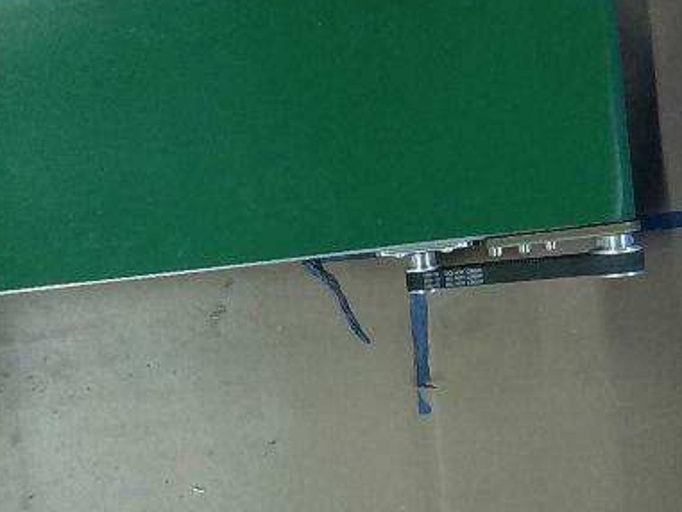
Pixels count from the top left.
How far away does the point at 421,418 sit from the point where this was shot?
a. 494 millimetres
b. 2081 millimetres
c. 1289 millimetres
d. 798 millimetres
a

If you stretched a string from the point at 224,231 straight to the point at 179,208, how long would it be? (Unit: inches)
1.0 inches.

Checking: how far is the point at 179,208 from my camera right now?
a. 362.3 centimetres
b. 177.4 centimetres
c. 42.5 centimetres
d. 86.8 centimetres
c

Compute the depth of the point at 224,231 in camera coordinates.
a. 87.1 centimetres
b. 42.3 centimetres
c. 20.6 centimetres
b

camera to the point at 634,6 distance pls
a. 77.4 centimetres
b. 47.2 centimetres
b

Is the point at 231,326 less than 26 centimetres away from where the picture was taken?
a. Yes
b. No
b

